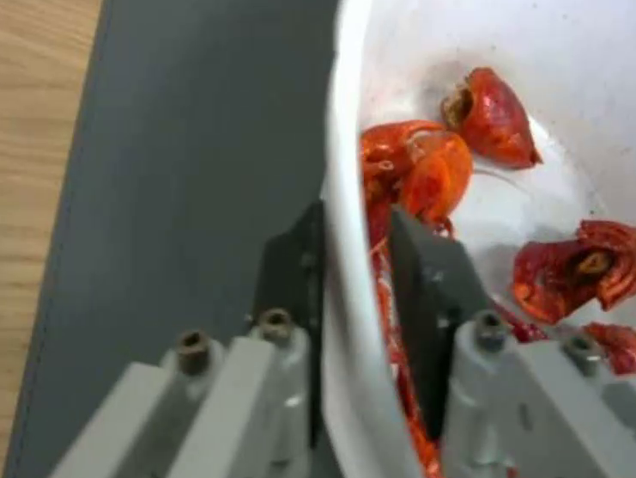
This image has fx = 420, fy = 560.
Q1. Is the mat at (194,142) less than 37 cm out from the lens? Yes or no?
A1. yes

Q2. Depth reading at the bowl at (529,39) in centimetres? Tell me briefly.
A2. About 19.6 cm from the camera.

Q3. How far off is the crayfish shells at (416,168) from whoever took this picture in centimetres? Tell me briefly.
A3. Close to 17.1 cm.

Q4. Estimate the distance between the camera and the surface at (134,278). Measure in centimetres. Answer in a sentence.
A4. The camera is 16.0 cm from the surface at (134,278).

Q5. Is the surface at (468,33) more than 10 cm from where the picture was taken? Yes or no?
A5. yes

